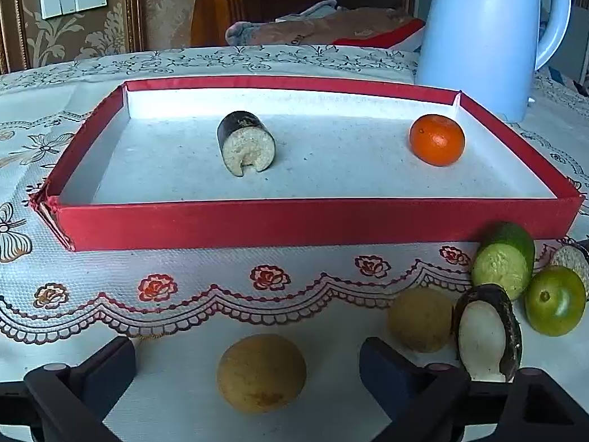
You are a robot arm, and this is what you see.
Quick one: the round tan fruit at <263, 370> narrower than 0.78 inches? no
If the robot picked up the shallow red-rimmed box at <107, 210>, which way would it have to carry it in the image to reach the round tan fruit at <263, 370>, down or up? down
Which way must the pale blue electric kettle move to reach the round tan fruit at <263, 370>, left or right? left
With respect to the shallow red-rimmed box at <107, 210>, what is the relative position of the pale blue electric kettle at <481, 50> along the camera's left/right, up/down and forward/back axes? In inches, please. right 12.8 inches, up 7.9 inches, forward 7.6 inches
